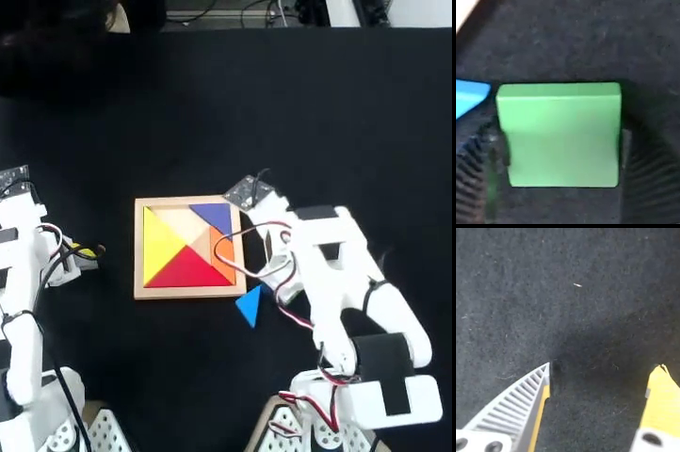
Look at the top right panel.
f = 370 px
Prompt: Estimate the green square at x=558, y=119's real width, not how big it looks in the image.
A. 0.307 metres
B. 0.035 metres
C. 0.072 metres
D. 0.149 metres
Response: B. 0.035 metres

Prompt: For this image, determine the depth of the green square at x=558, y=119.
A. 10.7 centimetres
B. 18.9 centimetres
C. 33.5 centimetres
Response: A. 10.7 centimetres

